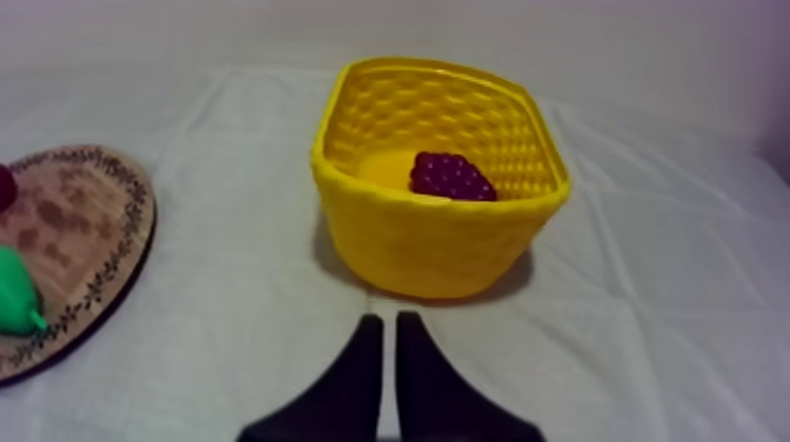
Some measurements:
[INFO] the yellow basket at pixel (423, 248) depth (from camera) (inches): 11.5
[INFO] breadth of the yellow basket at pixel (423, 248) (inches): 6.3
